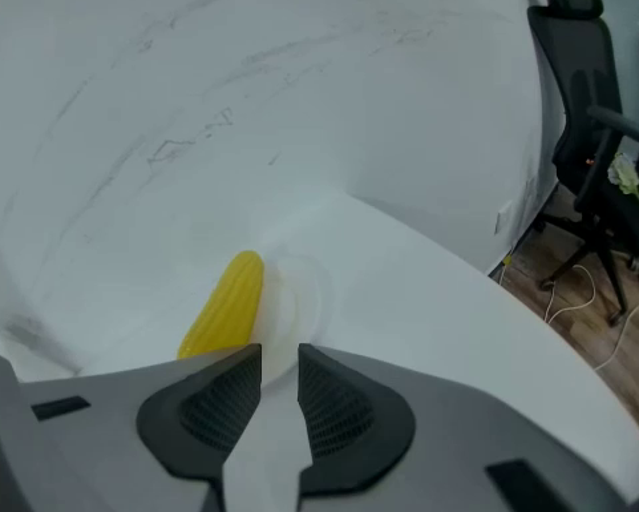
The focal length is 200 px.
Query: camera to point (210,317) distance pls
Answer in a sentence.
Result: It's roughly 16.1 centimetres from the lens.
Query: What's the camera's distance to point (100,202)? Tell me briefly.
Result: About 16.1 centimetres.
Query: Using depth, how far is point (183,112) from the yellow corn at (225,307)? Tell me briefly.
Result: Just about 22.4 centimetres.
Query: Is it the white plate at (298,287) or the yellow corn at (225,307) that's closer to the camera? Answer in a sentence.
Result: That would be the yellow corn.
